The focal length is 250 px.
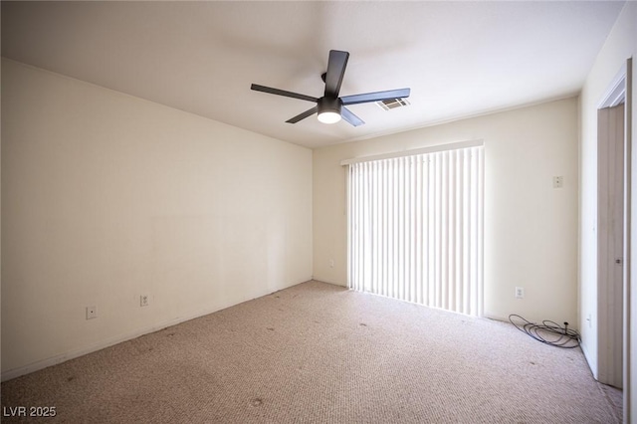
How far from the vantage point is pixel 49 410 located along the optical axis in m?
1.67

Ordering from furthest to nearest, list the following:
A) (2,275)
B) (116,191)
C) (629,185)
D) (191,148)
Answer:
(191,148), (116,191), (2,275), (629,185)

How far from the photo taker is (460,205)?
322 cm

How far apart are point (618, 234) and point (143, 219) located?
4.28 m

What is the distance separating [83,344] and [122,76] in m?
2.51

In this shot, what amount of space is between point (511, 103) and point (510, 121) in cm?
24

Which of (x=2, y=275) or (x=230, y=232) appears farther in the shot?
(x=230, y=232)

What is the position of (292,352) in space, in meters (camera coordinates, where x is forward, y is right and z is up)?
(2.36, -0.25, -1.34)

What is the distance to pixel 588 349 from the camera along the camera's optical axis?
7.19 feet

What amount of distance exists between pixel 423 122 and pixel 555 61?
1517mm

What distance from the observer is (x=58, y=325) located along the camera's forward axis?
2.18 m

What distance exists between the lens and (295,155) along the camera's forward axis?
4535 mm

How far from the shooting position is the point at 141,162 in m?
2.70

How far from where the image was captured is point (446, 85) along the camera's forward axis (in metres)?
2.40

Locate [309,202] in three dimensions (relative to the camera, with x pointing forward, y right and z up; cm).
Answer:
(480, -18, 18)

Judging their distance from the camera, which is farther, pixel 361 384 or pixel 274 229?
pixel 274 229

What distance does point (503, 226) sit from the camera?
9.82 ft

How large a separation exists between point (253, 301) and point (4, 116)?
312 centimetres

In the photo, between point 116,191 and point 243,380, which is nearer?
point 243,380

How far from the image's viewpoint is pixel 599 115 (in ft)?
6.37

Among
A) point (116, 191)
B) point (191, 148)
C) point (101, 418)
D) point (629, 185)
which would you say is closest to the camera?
point (629, 185)

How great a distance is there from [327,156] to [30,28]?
3646mm

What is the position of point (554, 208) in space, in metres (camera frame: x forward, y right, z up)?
(2.72, 2.60, 0.04)
